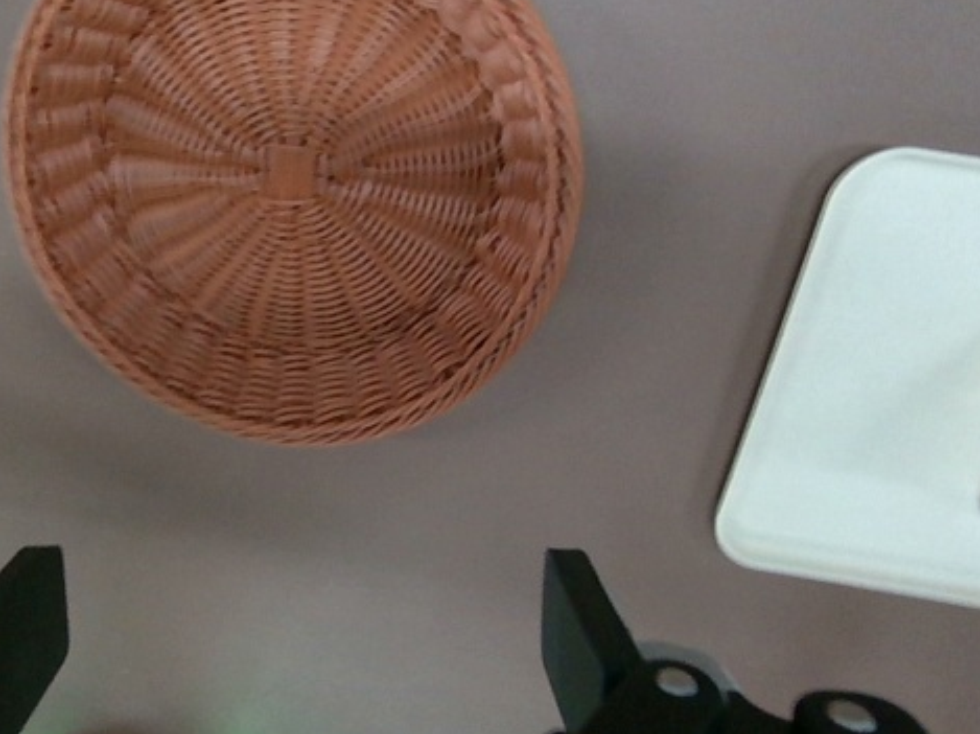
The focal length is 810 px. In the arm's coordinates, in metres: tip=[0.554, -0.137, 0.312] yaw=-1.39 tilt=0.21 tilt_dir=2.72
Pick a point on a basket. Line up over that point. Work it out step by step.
Basket: at (293, 149)
Spot straight below the gripper: (410, 213)
Offset right in the image ≈ -0.064 m
Offset up in the image ≈ 0.034 m
Image right, in the arm's axes = (cos(yaw), sin(yaw)) = (cos(-1.39), sin(-1.39)) = (0.180, -0.984)
Image up, in the arm's axes = (-sin(yaw), cos(yaw)) = (0.984, 0.180)
Move = offset right * image right + offset up * image up = -0.064 * (0.180, -0.984) + 0.034 * (0.984, 0.180) = (0.022, 0.069) m
New position = tip + move = (0.554, -0.137) + (0.022, 0.069) = (0.576, -0.068) m
Distance to move = sqrt(0.022^2 + 0.069^2) = 0.072 m
Lined up to begin with (within 0.02 m)? 0.072 >= 0.02, so no
